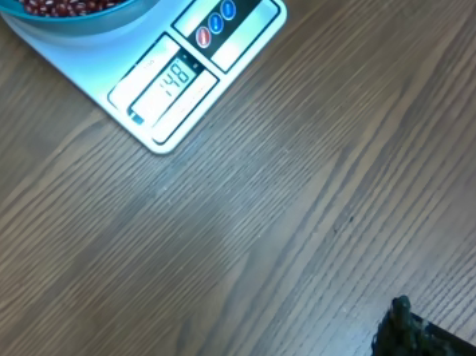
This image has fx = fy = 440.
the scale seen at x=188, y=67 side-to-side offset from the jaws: right: 0.9 cm
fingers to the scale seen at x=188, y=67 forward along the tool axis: 25.7 cm
